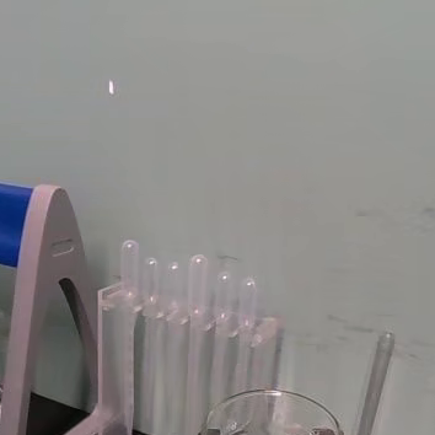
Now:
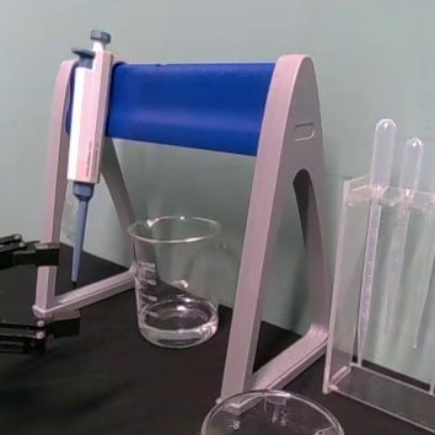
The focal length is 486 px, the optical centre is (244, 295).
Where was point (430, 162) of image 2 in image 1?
[165, 276]
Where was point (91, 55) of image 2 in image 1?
out of view
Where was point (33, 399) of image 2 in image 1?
out of view
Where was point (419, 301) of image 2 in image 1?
[180, 382]
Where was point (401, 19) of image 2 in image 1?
[146, 156]
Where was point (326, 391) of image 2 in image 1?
out of view
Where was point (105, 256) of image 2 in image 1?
out of view
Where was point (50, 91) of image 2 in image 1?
out of view
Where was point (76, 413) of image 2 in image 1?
out of view
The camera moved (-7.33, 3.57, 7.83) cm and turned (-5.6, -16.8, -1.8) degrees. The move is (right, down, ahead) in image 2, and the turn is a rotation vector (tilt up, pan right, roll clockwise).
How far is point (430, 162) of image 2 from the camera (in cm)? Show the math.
Same point in image 1: (165, 276)
Lens distortion: small
Without the rotation = (165, 276) rotated by (5.6, 16.8, 1.8) degrees = (310, 228)
Shift in x = 310 - 430 = -120 px
Pixels from centre = 310 - 244 = 66 px
Depth = (focal length * move right - pixels from centre * move ahead) / shift = (486 * (-7.33) - 66 * 7.83) / (-120) = (-3562.38 - 516.78) / (-120) = -4079.16 / (-120) = 34.0 cm
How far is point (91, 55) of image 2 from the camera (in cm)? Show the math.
Same point in image 1: out of view, so can't triangulate
Depth ≈ 42.9 cm
